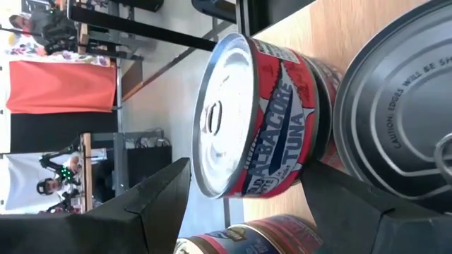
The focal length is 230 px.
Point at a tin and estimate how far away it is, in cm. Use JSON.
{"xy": [256, 121], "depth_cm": 9.0}
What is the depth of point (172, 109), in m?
2.531
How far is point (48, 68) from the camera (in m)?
3.531
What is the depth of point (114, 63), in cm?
406.8
